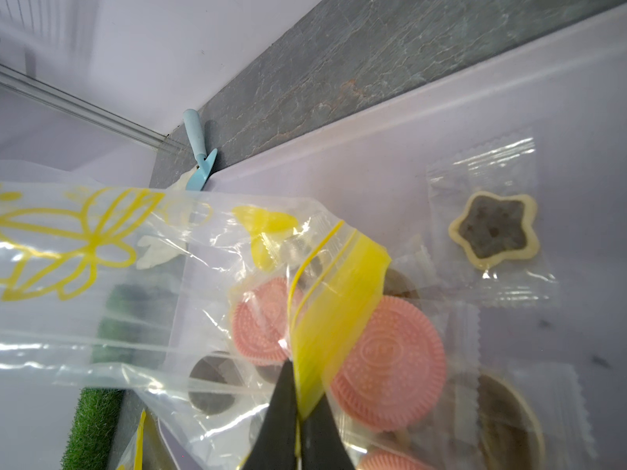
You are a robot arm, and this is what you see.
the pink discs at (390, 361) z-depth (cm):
10.0
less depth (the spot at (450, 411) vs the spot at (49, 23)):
spot at (450, 411)
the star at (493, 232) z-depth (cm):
11.3
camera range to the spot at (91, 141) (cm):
58.9
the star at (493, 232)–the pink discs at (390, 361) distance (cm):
6.4
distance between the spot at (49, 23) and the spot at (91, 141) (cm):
28.4
